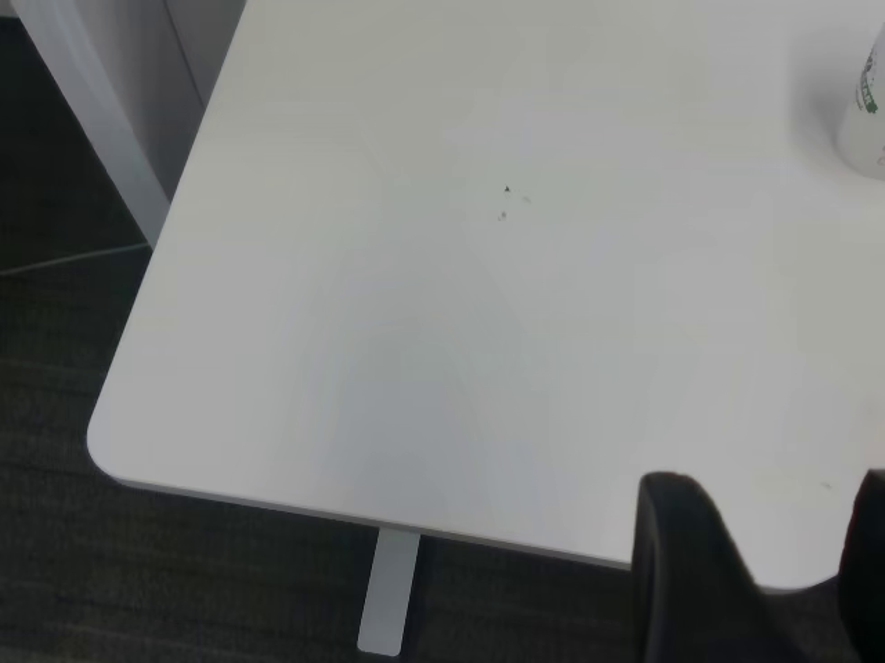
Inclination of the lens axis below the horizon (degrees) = 64
